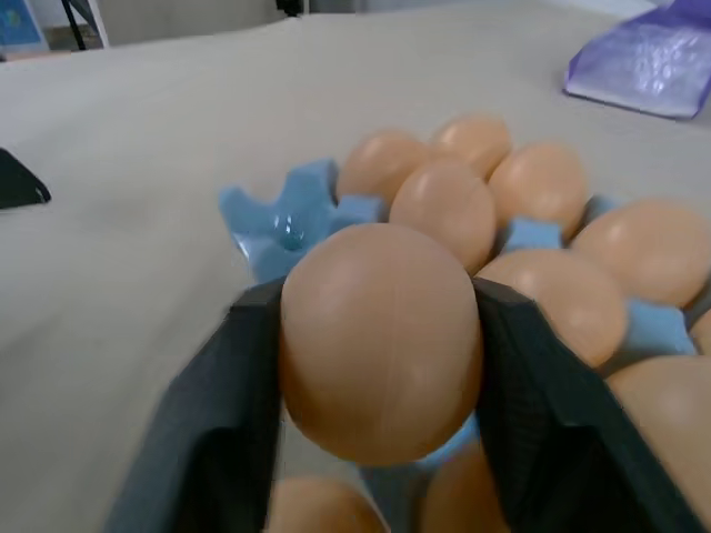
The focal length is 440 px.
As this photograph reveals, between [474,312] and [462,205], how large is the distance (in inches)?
3.85

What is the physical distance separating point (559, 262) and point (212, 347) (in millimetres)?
114

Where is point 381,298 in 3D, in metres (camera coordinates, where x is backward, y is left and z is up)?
(-0.076, -0.006, -0.006)

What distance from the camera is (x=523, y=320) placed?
74mm

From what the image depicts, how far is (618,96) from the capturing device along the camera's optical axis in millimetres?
372

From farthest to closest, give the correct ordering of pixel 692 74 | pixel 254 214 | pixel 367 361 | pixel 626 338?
pixel 692 74
pixel 254 214
pixel 626 338
pixel 367 361

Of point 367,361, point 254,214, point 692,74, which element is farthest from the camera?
point 692,74

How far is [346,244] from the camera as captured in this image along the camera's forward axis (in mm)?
86

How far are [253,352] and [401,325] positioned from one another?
0.081 feet

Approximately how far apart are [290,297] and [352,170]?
0.138m

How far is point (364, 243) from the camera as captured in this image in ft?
0.278

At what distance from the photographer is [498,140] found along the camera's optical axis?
0.217 meters

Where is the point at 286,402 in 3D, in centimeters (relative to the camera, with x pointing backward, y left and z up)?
(-8.2, 1.2, -2.6)

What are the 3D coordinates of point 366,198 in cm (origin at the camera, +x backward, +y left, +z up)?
(-19.6, -0.8, 3.0)

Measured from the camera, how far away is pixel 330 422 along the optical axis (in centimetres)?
7.6

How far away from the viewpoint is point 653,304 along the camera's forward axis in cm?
15.0

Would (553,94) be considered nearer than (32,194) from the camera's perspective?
No

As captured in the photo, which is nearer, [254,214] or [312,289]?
[312,289]

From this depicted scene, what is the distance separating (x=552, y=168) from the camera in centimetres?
19.3

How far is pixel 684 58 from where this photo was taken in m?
0.346

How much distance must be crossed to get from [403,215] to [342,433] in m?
0.116

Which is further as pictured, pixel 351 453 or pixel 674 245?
pixel 674 245
